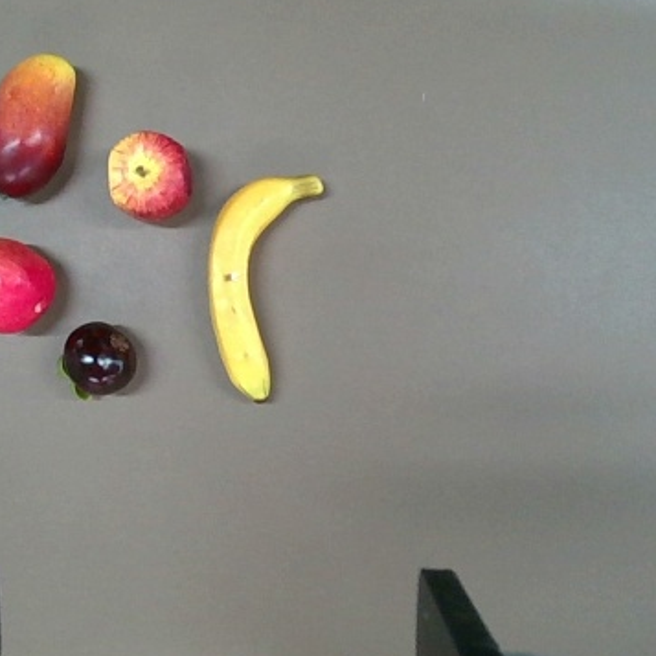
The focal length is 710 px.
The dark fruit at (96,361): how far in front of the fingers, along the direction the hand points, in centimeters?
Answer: Approximately 41.0 cm.
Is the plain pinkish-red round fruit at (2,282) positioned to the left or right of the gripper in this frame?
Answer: Left, that's it.
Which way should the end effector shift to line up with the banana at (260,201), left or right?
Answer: Right, I think.
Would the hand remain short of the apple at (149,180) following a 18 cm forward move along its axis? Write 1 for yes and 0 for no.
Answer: 1
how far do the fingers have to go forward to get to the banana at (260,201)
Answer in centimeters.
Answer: Something like 42.8 cm.
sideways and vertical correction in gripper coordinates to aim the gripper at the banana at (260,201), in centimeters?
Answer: Move 1.6 cm right and 13.5 cm up.
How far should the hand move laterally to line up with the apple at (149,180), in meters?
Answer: Something like 0.070 m left.
